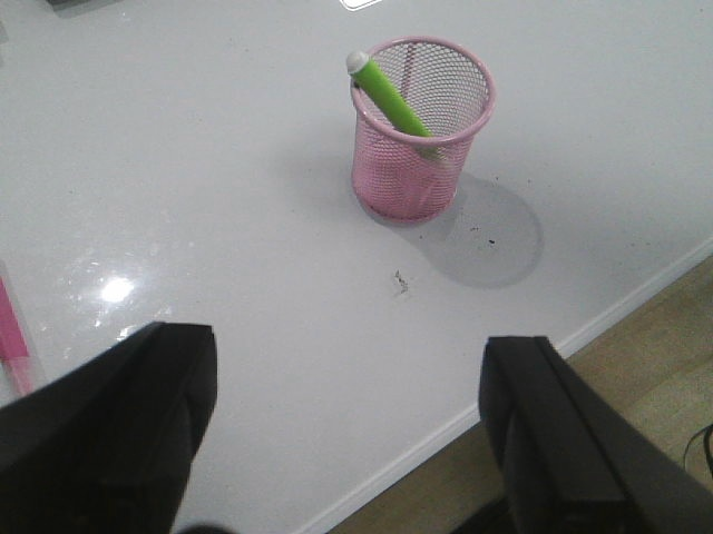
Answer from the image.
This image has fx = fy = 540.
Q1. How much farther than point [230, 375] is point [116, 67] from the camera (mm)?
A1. 124

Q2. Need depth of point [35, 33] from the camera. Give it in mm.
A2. 486

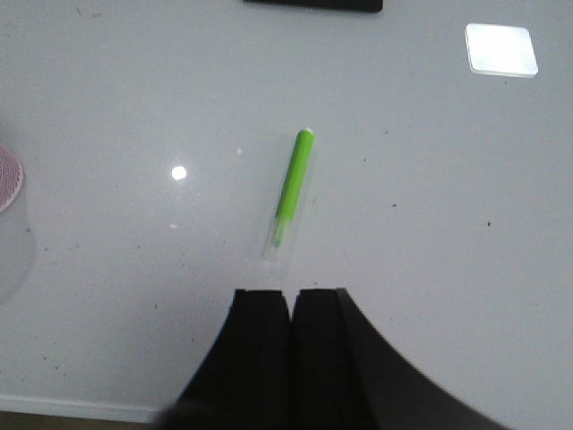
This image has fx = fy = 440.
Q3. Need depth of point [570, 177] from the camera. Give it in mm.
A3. 407

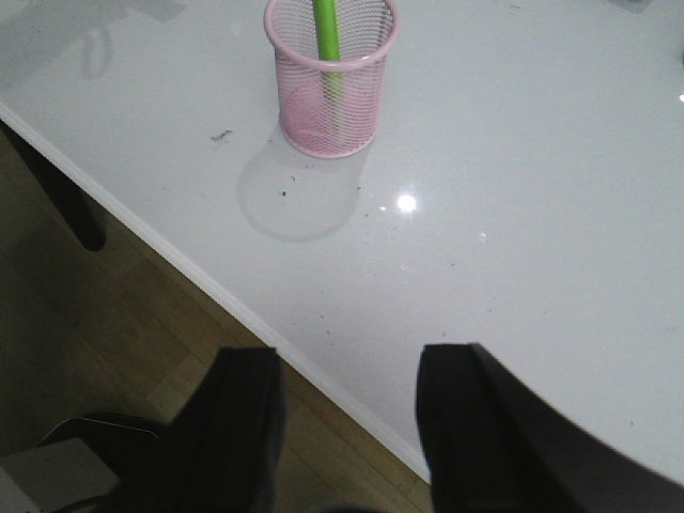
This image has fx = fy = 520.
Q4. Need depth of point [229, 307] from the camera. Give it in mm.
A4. 353

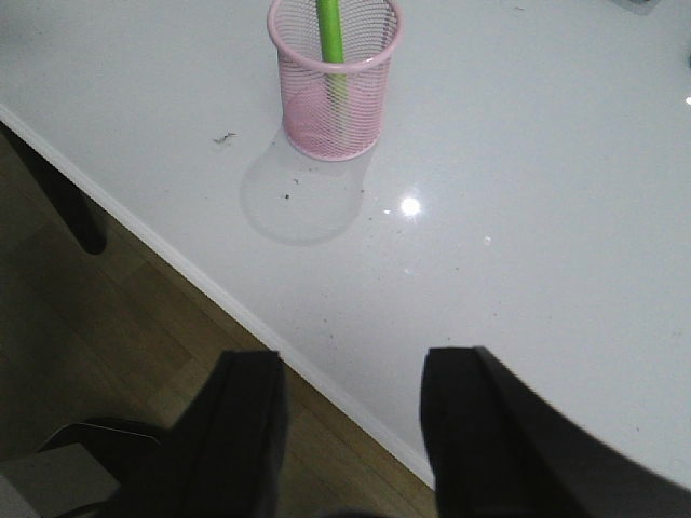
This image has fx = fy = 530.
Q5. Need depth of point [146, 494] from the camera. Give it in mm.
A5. 75

